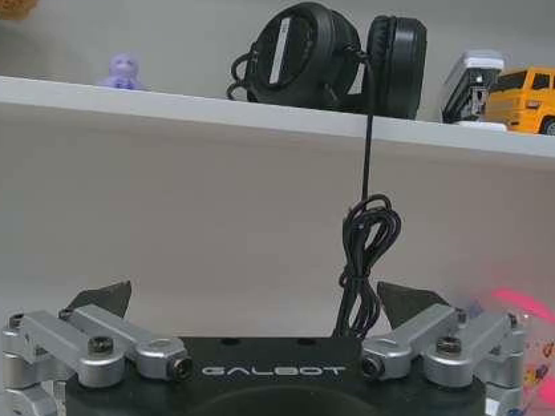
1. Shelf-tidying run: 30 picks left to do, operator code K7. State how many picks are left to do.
30 picks
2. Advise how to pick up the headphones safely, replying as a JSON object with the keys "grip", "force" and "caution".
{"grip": "hold by the headband or the outside of an ear cup", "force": "gentle", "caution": "keep the hanging cable from snagging or being pulled"}
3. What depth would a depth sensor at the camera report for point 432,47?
I'd say 67.7 centimeters.
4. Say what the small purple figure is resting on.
The small purple figure is resting on the white shelf.
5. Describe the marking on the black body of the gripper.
The word GALBOT is written across it in light-coloured capital letters.
